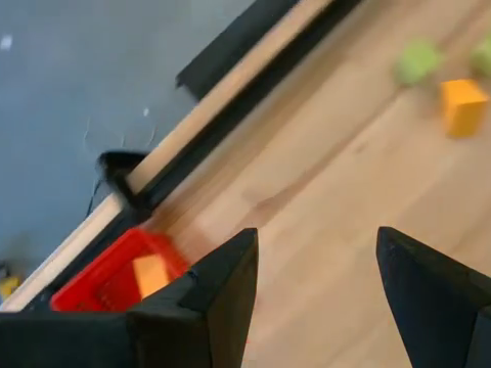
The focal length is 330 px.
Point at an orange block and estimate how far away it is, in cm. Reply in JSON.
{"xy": [463, 105], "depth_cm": 30.8}
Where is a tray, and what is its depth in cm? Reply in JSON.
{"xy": [117, 281], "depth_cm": 35.4}
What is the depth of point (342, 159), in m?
0.338
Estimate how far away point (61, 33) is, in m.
1.219
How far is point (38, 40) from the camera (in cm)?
122.4
